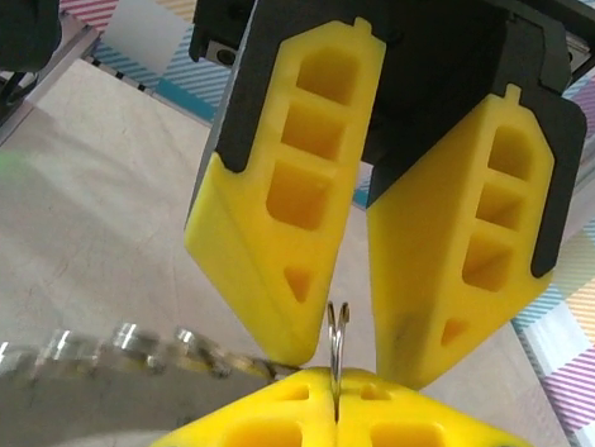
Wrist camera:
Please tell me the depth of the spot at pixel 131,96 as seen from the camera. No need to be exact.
59 centimeters.

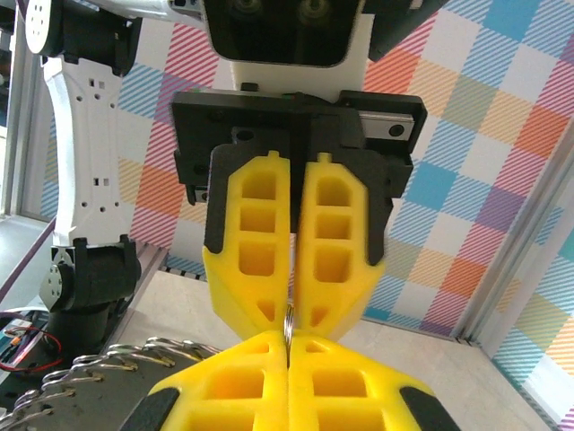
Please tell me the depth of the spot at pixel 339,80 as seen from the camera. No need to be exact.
15 centimeters.

